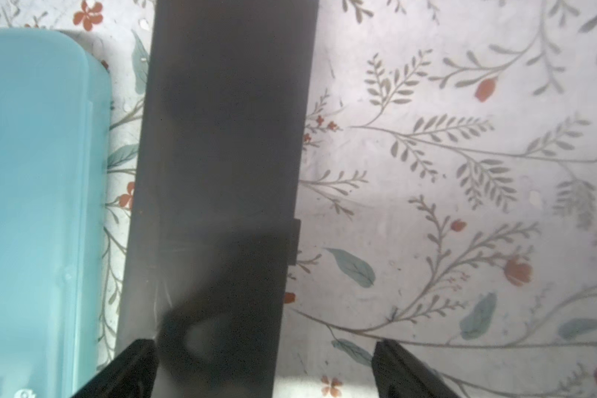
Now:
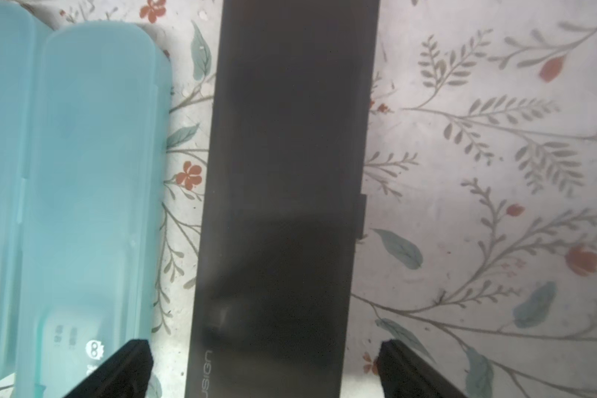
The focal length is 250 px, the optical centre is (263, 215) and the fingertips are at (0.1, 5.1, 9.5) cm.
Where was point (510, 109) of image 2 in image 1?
[450, 128]
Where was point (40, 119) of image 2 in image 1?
out of view
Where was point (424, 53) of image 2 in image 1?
[370, 71]
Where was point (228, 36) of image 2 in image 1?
[162, 46]
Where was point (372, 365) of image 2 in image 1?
[330, 387]
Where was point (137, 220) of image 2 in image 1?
[72, 249]
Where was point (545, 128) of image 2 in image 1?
[481, 146]
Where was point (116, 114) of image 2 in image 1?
[45, 132]
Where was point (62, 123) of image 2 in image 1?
out of view
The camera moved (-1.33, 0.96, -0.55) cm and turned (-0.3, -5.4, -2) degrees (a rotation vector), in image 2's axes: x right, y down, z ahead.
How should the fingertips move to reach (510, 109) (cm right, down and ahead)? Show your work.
Match in image 1: (450, 128)
Lens distortion: small
Corrected for the turn = (450, 128) rotated by (0.3, 5.4, 2) degrees = (493, 127)
Shift in y = 127 - 109 = 18 px
Pixels from centre = 127 - 215 = -88 px
Depth = (focal length * move down - pixels from centre * move ahead) / shift = (250 * 0.96 - (-88) * (-0.55)) / 18 = (240 - 48.4) / 18 = 191.6 / 18 = 10.6 cm
Right of the camera: about 10.5 cm
Down from the camera: about -4.2 cm
Offset = (right, down, depth) - fingertips = (10.5, -4.2, 10.6) - (0.1, 5.1, 9.5) = (10.4, -9.3, 1.1) cm
Is that point where the fingertips would close? no
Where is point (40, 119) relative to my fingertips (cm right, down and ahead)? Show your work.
Match in image 1: out of view, so can't triangulate
Estimated depth: about 14.8 cm
Right of the camera: about -13.3 cm
Down from the camera: about -5.3 cm
Offset = (right, down, depth) - fingertips = (-13.3, -5.3, 14.8) - (0.1, 5.1, 9.5) = (-13.4, -10.4, 5.3) cm
Is that point where the fingertips would close? no
